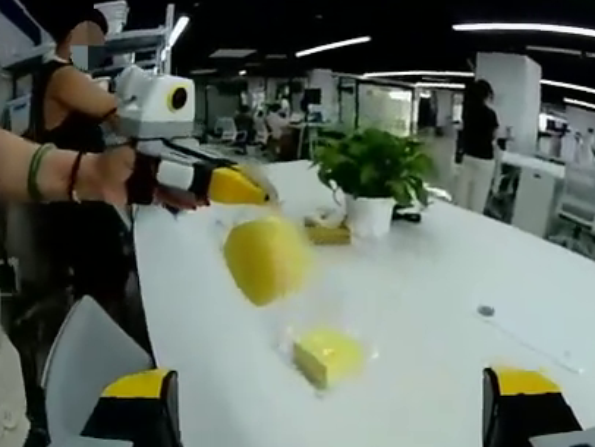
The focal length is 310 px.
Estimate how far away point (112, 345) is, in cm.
35.7
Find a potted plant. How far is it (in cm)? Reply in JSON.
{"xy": [372, 170], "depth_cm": 78.8}
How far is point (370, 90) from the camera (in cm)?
566.8
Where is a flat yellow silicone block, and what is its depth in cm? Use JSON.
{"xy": [329, 356], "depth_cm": 43.5}
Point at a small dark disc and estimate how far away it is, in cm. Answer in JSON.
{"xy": [485, 311], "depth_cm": 59.2}
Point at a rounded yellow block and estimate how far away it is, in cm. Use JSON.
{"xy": [267, 258], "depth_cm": 25.6}
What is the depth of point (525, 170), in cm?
272.1
